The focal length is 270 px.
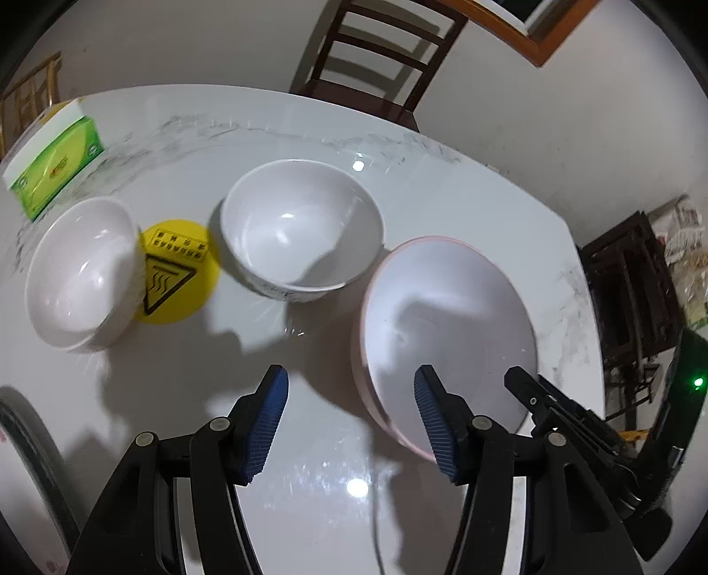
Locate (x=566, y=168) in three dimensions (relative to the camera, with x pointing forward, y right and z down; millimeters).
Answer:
(931, 1072, -663)

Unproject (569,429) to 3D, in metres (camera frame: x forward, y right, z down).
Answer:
(0.091, 0.107, 0.064)

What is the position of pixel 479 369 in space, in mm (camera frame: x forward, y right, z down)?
(214, 111, 60)

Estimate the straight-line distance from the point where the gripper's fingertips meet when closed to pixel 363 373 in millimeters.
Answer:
6

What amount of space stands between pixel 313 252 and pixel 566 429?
229 millimetres

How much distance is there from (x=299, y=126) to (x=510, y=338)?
0.342 meters

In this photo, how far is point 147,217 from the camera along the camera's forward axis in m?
0.193

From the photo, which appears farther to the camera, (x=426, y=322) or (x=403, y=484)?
(x=426, y=322)

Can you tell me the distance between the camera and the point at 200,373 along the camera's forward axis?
17.1cm

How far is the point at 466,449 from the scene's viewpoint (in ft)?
0.218

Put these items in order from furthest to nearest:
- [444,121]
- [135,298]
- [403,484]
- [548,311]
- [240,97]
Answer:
1. [444,121]
2. [548,311]
3. [240,97]
4. [403,484]
5. [135,298]

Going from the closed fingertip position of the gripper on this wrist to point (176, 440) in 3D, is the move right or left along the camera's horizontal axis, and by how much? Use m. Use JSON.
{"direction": "left", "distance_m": 0.057}

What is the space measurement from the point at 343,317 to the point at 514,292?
0.470 feet

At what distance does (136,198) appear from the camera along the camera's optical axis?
195mm

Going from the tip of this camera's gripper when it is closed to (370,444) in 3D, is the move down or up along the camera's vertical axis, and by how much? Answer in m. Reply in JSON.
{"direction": "down", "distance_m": 0.078}

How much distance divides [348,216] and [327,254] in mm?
40

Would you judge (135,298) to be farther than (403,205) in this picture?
No

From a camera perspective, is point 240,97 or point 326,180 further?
point 240,97

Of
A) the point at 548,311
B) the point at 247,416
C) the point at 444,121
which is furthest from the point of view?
the point at 444,121

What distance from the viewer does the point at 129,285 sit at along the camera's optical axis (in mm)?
121

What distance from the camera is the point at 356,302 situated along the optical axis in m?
0.234

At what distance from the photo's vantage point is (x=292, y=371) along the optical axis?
196mm

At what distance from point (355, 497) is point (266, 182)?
0.254 m

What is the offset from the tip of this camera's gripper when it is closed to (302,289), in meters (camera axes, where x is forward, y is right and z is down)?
(0.026, -0.029, -0.041)

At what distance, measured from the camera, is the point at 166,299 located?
18.0 centimetres

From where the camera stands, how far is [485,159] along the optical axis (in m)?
0.993

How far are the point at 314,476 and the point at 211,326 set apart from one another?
137mm
